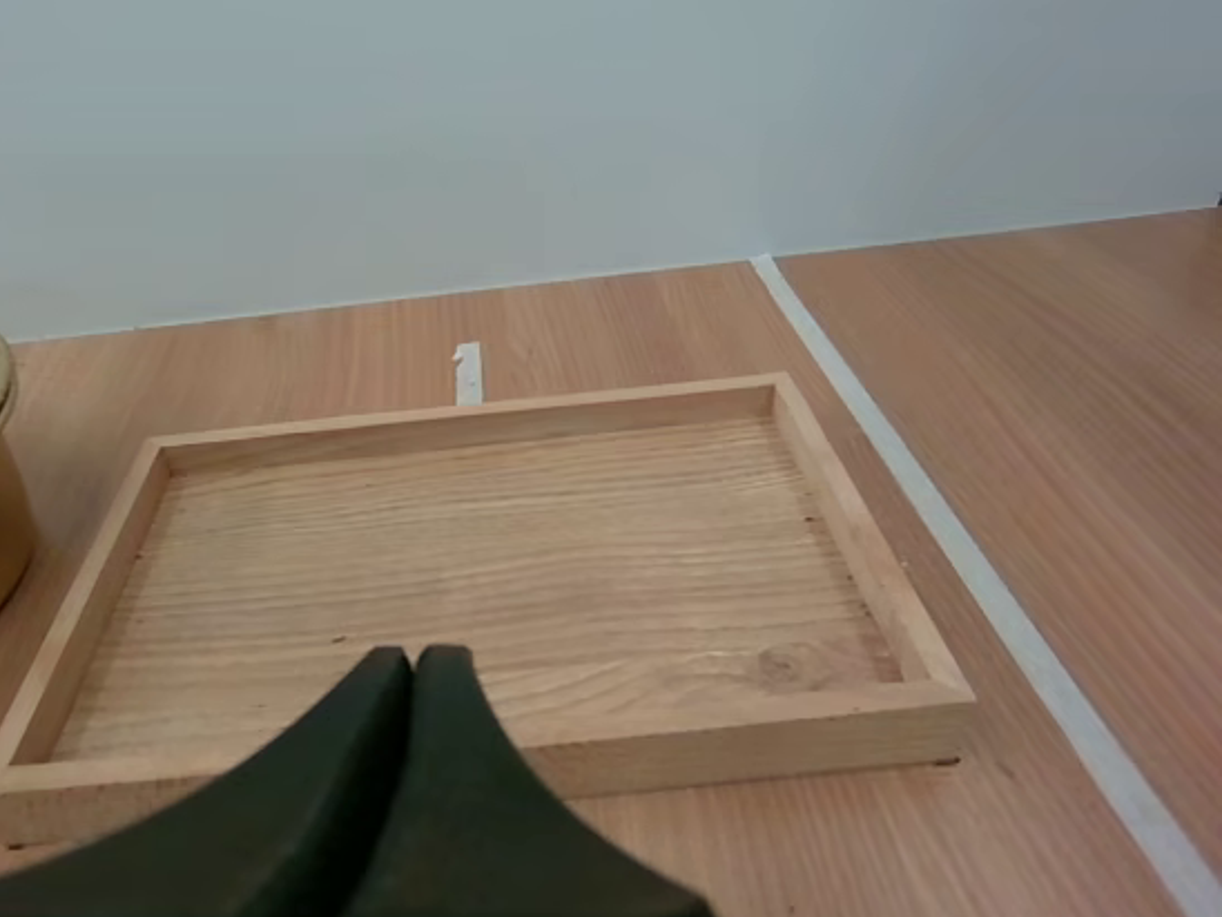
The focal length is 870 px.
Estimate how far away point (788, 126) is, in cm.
43.7
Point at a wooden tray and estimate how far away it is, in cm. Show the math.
Pixel: (674, 587)
Edge pixels: (40, 650), (896, 563)
Apparent size = sqrt((896 - 40)^2 + (650 - 563)^2) = 860 px
Actual size ≈ 26.1 cm
Depth = focal length * actual size / apparent size = 870 * 26.1 / 860 = 26.4 cm
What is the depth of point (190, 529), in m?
0.33
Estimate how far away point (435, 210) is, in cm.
45.3
